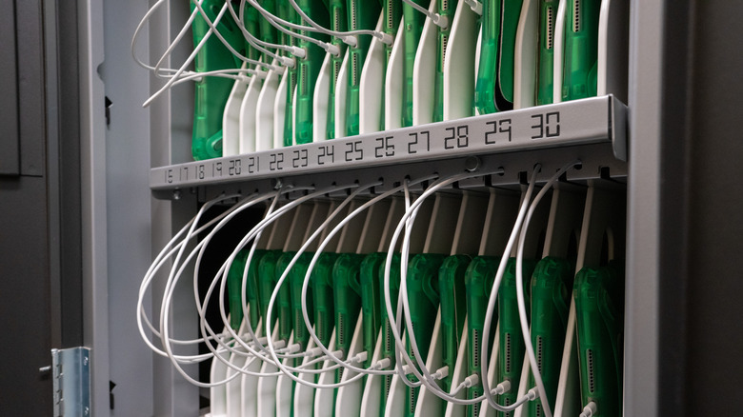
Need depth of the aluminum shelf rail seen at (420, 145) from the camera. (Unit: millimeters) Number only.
760
